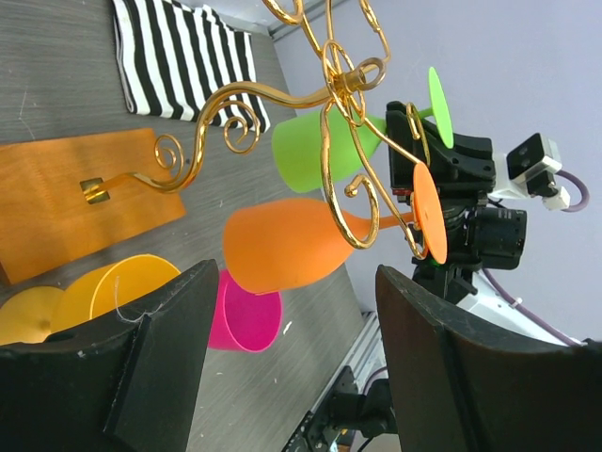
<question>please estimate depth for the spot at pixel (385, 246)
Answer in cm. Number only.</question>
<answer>88.9</answer>
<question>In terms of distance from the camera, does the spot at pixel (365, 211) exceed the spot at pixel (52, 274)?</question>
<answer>Yes</answer>
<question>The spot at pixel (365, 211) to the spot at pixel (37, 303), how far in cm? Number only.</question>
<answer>68.1</answer>
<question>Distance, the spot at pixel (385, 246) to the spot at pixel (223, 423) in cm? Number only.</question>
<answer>54.7</answer>
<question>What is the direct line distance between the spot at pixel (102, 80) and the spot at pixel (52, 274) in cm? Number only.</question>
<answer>24.2</answer>
